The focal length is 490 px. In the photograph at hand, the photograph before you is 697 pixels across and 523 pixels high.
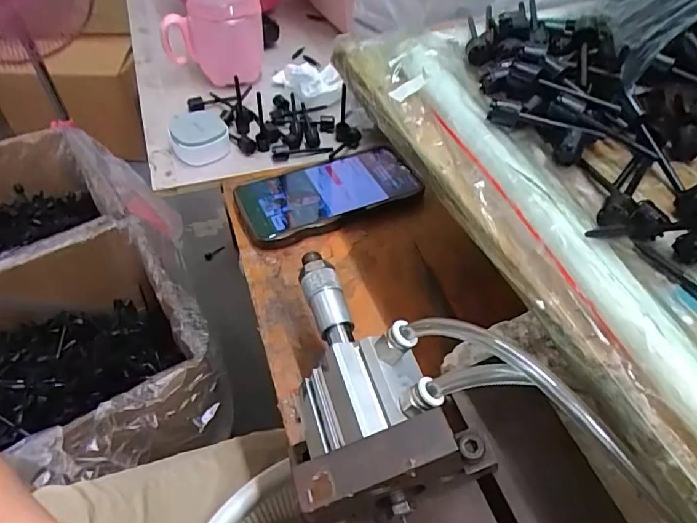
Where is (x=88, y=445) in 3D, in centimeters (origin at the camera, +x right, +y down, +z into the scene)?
(-31.8, 22.5, 58.7)

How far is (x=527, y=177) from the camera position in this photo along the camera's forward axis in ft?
0.803

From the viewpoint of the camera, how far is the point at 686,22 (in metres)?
0.255

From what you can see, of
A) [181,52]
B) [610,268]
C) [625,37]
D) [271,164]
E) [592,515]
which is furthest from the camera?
[181,52]

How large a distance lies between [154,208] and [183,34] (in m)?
0.541

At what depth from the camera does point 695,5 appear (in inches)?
9.85

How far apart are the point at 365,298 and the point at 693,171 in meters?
0.228

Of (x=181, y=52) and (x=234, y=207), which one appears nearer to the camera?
(x=234, y=207)

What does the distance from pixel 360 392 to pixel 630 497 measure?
0.146 meters

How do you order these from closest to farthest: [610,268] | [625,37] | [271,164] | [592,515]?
[610,268]
[592,515]
[625,37]
[271,164]

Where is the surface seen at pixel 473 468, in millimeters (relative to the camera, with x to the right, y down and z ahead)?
(61, 102, 242)

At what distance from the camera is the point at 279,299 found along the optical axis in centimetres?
38.0

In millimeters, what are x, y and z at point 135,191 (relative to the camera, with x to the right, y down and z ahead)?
(-451, -148, 1019)

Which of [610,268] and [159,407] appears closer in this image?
[610,268]

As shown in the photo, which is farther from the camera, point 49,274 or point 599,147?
point 49,274

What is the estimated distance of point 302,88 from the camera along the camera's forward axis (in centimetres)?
52.0

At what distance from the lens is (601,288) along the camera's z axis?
0.204 meters

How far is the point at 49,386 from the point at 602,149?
773 millimetres

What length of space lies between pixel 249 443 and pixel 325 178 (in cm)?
32.3

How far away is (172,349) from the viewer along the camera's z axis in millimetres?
869

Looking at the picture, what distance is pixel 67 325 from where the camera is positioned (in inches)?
31.91

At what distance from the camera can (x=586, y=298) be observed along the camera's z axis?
0.207 metres

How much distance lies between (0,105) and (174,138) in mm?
1344
